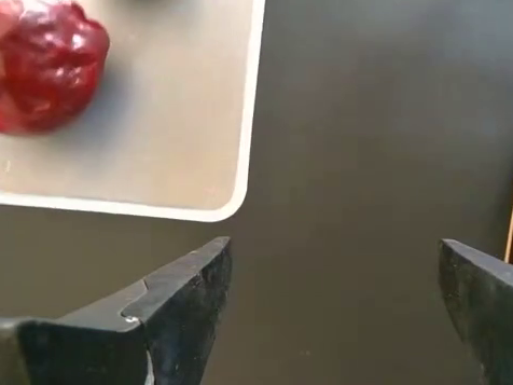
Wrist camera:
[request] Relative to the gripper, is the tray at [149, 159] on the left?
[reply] yes
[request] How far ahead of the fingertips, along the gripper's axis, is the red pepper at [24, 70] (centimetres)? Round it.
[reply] 8 cm
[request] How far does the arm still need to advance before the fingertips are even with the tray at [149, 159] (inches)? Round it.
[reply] 5 in
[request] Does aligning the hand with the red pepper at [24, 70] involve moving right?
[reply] no
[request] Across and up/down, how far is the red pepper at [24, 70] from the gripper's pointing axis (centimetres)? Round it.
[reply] left by 14 cm / up by 5 cm
